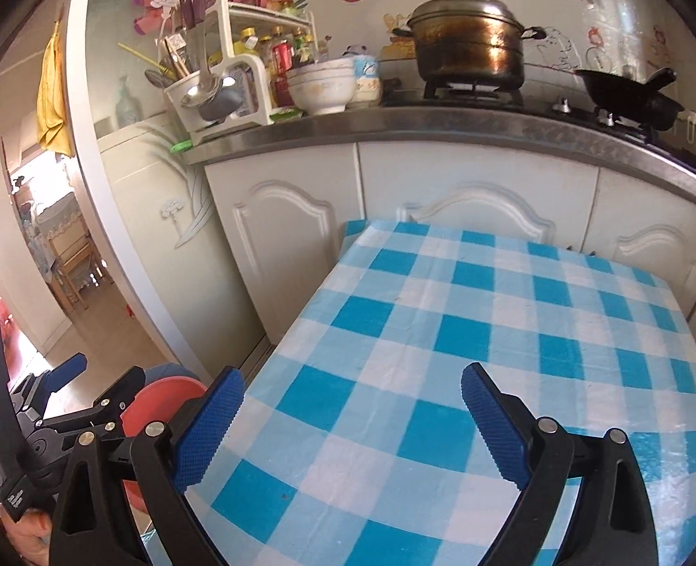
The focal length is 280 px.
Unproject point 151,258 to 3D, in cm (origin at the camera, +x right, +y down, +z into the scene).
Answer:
(-49.9, -6.5, 59.1)

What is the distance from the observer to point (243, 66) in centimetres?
40.7

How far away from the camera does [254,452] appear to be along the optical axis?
0.197m

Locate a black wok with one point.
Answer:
[629, 96]

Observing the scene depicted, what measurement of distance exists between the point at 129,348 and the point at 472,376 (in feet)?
5.673

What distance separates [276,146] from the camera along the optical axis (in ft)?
1.628

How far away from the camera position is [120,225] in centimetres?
46.4

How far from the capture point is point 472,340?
26.6 centimetres

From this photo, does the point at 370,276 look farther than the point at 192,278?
No

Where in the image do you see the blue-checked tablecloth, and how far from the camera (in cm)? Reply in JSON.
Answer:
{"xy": [445, 308], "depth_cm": 30.9}

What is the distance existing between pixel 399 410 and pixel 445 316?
126 millimetres

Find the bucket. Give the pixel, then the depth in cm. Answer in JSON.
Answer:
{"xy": [165, 400], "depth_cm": 37.3}

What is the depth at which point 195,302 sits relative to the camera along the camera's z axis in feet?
2.432

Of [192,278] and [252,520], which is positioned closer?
[252,520]

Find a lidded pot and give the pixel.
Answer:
(468, 37)

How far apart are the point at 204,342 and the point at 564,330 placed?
0.886 meters

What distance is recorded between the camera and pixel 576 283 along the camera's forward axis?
30.8cm

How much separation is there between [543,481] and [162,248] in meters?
0.795

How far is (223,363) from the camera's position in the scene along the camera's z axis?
2.855 feet

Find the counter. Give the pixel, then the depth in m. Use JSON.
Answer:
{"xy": [445, 124], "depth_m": 0.344}

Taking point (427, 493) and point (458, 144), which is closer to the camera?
point (427, 493)

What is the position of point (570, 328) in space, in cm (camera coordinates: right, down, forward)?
(26.0, 5.1, 25.3)
